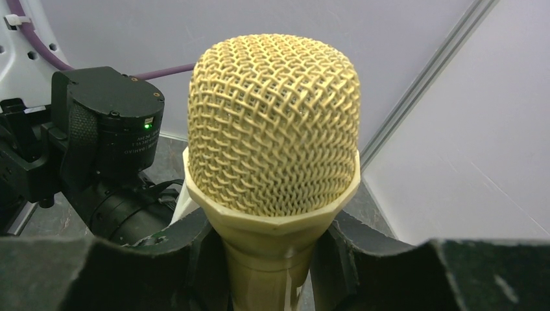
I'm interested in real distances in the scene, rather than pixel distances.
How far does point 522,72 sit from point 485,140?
0.137 metres

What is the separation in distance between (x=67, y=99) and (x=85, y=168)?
4.6cm

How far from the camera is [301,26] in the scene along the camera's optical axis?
0.591m

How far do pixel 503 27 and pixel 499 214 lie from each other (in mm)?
377

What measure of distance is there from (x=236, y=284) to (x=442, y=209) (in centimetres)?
64.9

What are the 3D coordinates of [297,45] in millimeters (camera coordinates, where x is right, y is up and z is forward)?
(6, 28, 71)

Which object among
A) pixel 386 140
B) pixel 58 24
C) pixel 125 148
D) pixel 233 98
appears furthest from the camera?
pixel 386 140

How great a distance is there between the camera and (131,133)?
6.82 inches

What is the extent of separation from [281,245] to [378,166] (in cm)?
80.5

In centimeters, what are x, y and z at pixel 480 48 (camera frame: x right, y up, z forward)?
(44.9, 23.5, 60.2)

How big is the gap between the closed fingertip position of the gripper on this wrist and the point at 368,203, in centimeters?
59.6

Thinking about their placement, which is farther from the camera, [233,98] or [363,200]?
[363,200]

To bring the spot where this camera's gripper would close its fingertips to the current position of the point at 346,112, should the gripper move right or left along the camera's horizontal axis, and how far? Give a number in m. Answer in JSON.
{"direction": "right", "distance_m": 0.019}

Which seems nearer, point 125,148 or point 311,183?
point 311,183

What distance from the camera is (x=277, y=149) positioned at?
0.205 feet

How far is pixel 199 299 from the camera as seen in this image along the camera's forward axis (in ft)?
0.222

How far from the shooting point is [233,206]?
0.070 meters

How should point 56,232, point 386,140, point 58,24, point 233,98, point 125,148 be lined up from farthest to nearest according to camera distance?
point 386,140 → point 58,24 → point 56,232 → point 125,148 → point 233,98

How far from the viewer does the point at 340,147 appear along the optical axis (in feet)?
0.221

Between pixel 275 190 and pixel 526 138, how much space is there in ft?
2.057

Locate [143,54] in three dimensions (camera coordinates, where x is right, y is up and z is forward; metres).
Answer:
(-0.270, 0.211, 0.579)

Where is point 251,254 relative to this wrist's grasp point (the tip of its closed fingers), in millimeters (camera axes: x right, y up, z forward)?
(-5, -12, -68)

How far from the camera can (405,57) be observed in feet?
2.227

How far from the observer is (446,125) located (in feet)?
2.113

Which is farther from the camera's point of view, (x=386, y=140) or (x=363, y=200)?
(x=386, y=140)

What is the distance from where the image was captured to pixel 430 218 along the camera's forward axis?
63.6 centimetres

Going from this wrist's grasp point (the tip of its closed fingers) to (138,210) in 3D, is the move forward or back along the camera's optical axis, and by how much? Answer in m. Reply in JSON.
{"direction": "forward", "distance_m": 0.035}
